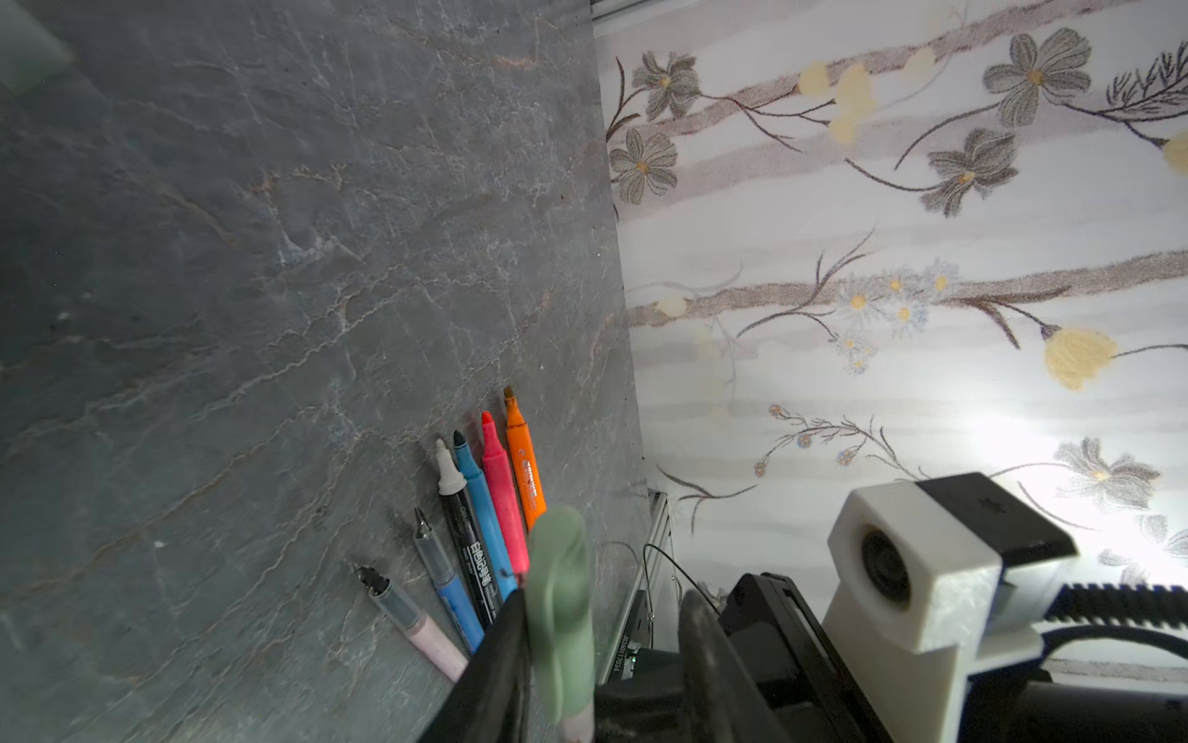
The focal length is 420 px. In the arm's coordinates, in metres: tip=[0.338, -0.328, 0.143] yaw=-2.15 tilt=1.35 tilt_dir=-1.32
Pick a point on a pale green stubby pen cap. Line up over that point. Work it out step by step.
Pale green stubby pen cap: pixel (554, 612)
Going straight down, the gripper lands at: (231, 581)
Error right in the image ~ -0.017 m (as if seen from straight overhead; perspective puts the point's pixel right of the landing spot)
Error up in the image ~ 0.000 m
Image right, in the arm's axes = (cos(yaw), sin(yaw)) = (cos(-2.15), sin(-2.15)) = (-0.547, -0.837)
Image up, in the arm's axes = (-sin(yaw), cos(yaw)) = (0.837, -0.547)
Move = error right * image right + error up * image up = -0.017 * (-0.547, -0.837) + 0.000 * (0.837, -0.547) = (0.009, 0.014) m
Target = tip + move = (0.338, -0.328) + (0.009, 0.014) = (0.347, -0.314) m
Distance to move = sqrt(0.009**2 + 0.014**2) = 0.017 m
Lined up to begin with (within 0.02 m)? 0.017 < 0.02, so yes
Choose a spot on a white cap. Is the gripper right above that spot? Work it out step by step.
White cap: pixel (451, 483)
Going straight down, the gripper lands at: (231, 581)
Error right in the image ~ 0.087 m
Error up in the image ~ 0.033 m
Image right, in the arm's axes = (cos(yaw), sin(yaw)) = (cos(-2.15), sin(-2.15)) = (-0.547, -0.837)
Image up, in the arm's axes = (-sin(yaw), cos(yaw)) = (0.837, -0.547)
Move = error right * image right + error up * image up = 0.087 * (-0.547, -0.837) + 0.033 * (0.837, -0.547) = (-0.020, -0.091) m
Target = tip + move = (0.338, -0.328) + (-0.020, -0.091) = (0.318, -0.419) m
Distance to move = sqrt((-0.020)**2 + (-0.091)**2) = 0.093 m
Lined up (within 0.02 m)? 0.093 >= 0.02, so no
